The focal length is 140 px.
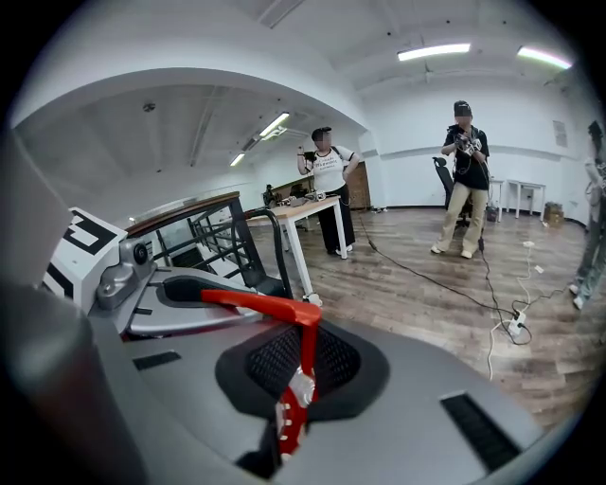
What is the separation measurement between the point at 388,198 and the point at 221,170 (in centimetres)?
681.3

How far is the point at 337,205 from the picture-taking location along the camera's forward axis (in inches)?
58.92

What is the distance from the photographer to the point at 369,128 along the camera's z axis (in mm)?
2873

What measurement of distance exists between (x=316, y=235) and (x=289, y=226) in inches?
75.04

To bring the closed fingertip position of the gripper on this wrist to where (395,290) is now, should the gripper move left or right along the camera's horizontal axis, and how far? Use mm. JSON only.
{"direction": "right", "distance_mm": 747}

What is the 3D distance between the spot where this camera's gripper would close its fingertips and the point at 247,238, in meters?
1.13

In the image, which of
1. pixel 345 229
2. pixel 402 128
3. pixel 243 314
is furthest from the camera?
pixel 402 128

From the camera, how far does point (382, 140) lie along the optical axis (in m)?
2.89

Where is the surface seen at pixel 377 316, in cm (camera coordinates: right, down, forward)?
(49.6, 51.1, 86.9)

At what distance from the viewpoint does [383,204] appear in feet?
11.54

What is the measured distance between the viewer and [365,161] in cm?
334.9

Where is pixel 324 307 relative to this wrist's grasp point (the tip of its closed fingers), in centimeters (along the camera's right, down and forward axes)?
(15.4, 46.5, 98.6)

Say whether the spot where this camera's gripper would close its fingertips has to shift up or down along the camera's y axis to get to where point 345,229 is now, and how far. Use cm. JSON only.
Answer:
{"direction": "up", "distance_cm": 22.8}

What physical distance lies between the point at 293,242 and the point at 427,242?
5.866ft

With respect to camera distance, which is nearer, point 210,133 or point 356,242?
point 356,242

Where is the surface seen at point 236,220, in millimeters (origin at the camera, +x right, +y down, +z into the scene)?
(-415, -138, 789)

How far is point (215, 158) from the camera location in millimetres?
4982

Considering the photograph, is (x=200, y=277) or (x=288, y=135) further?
(x=288, y=135)

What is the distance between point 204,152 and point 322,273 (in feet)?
20.07

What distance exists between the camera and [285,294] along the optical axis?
0.60 metres

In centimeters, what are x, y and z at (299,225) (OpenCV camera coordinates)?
(-17.2, -46.9, 375.7)

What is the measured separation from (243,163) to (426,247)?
7186mm

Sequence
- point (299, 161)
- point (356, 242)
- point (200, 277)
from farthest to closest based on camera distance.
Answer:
point (356, 242)
point (299, 161)
point (200, 277)

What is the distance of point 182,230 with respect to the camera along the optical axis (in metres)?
5.36

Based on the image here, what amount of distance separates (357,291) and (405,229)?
1.66m

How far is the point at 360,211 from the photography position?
13.295 feet

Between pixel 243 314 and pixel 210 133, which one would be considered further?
pixel 210 133
